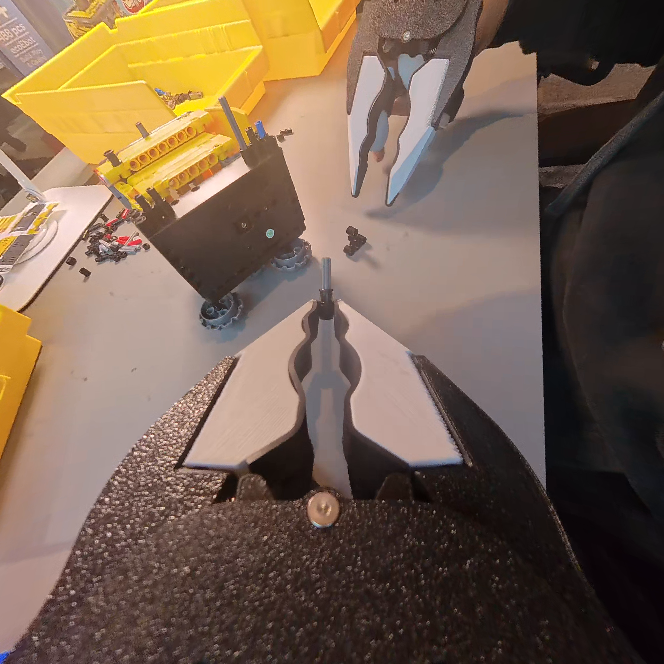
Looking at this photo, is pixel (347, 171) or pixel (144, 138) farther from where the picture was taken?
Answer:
pixel (347, 171)
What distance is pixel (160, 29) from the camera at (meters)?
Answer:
0.425
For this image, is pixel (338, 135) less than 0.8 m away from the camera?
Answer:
Yes.
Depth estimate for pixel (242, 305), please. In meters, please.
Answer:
0.236
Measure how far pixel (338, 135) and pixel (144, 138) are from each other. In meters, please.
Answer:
0.227
